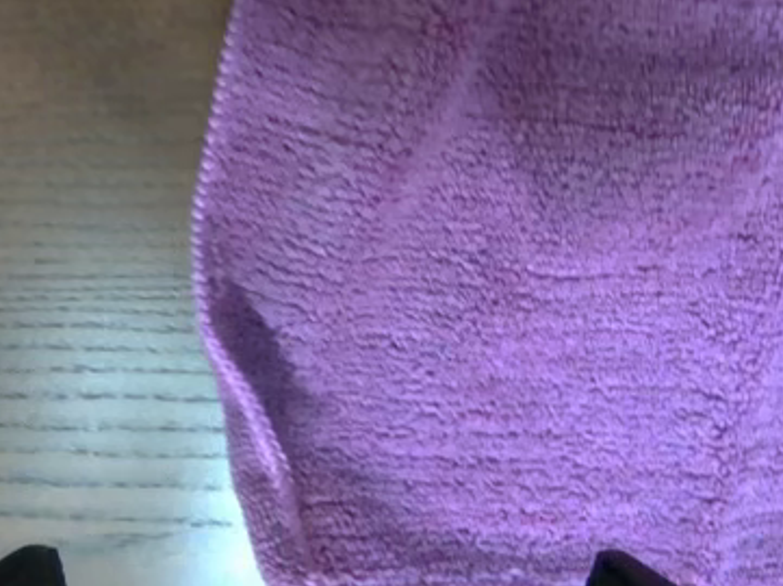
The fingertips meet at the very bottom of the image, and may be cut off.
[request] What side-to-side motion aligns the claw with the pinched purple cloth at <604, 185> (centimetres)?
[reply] 6.3 cm right
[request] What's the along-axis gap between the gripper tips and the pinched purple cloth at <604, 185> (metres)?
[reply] approx. 0.081 m
